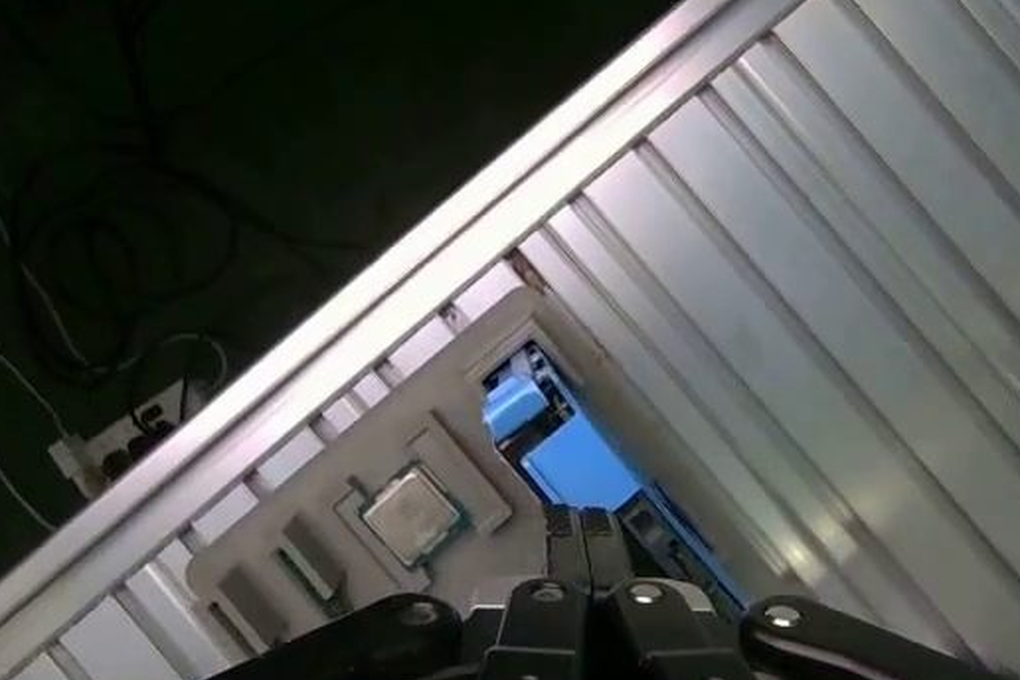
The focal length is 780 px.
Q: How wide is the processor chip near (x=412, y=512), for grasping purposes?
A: 3.3cm
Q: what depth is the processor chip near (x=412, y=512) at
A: 34.1cm
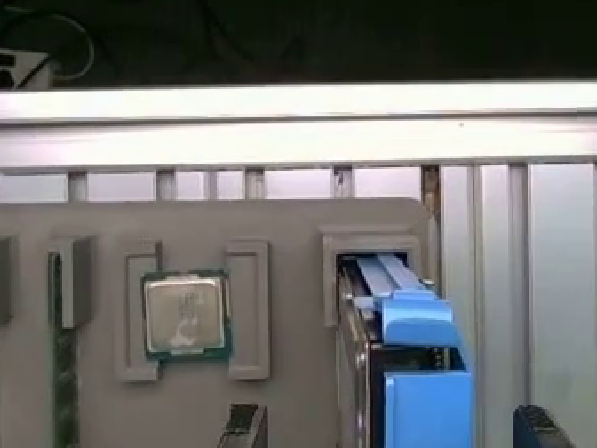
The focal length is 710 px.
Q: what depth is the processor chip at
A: 29.5cm
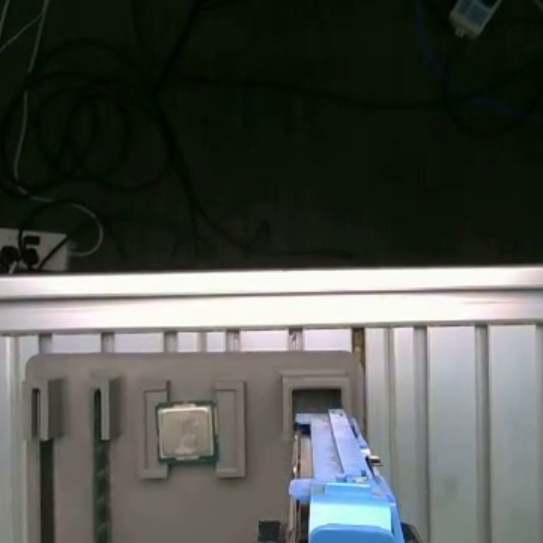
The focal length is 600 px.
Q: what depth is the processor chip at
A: 35.7cm
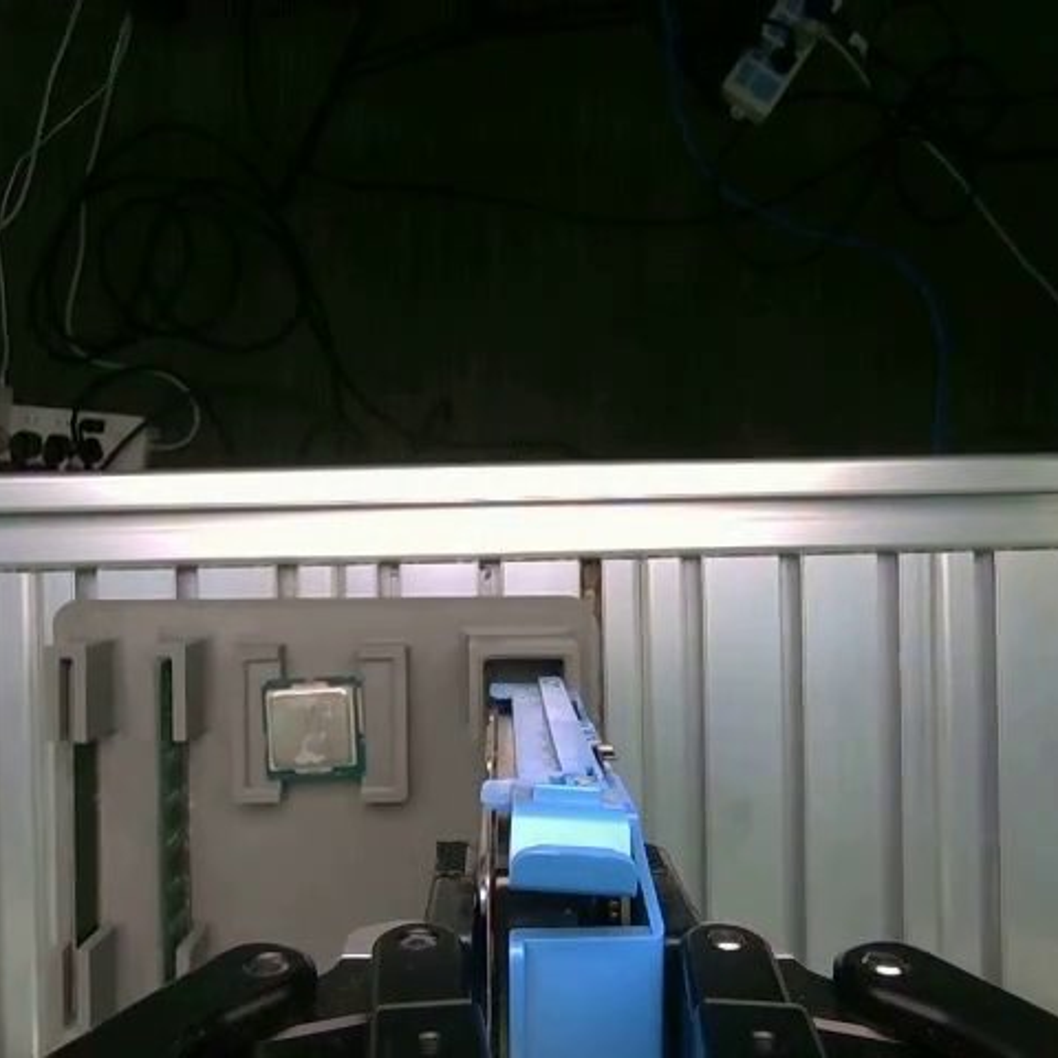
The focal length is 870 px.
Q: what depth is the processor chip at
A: 32.2cm
